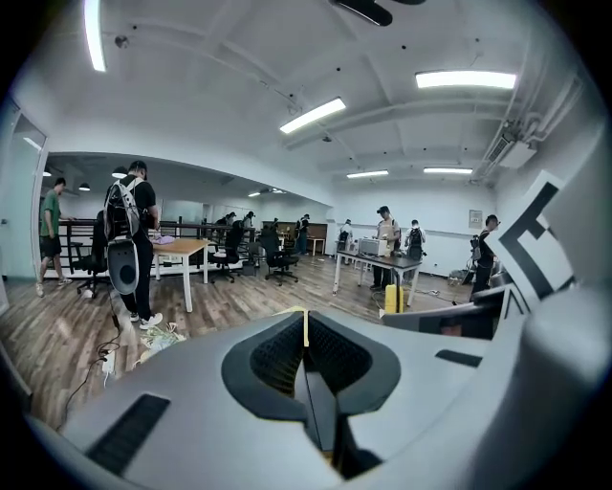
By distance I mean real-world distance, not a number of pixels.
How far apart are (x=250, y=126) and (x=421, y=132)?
12.466 feet

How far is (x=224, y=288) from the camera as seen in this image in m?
2.069

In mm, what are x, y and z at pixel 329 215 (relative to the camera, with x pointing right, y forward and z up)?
(989, 5861, 1132)

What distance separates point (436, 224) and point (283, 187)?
474.0 centimetres

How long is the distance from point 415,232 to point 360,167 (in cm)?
241.2

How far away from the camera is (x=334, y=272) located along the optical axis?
3.746m

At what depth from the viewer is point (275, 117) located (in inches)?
99.62

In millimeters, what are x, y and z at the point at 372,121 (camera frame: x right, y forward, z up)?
(1276, 2127, 2330)

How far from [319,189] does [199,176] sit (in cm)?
477.4

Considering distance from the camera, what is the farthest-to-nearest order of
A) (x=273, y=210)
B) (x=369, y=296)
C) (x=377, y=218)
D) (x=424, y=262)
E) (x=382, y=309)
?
(x=273, y=210) > (x=377, y=218) > (x=424, y=262) > (x=369, y=296) > (x=382, y=309)

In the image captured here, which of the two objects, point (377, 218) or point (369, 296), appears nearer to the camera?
point (369, 296)

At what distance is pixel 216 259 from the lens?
2.215 meters

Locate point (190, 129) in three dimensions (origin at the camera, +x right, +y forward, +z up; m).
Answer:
(-2.067, 1.790, 2.052)

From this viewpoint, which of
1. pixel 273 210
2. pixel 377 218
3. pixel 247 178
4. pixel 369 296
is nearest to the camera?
pixel 369 296

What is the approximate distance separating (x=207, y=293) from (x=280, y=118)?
11.967 feet

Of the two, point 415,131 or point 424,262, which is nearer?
point 415,131

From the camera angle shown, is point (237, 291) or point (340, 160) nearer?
point (237, 291)

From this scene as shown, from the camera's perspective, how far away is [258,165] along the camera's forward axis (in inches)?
120.21

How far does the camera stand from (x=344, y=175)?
5.093 meters

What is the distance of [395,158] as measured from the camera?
3204 mm

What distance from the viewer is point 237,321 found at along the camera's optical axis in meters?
1.363

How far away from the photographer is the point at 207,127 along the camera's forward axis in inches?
79.21

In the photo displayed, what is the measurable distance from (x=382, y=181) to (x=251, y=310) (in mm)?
5375
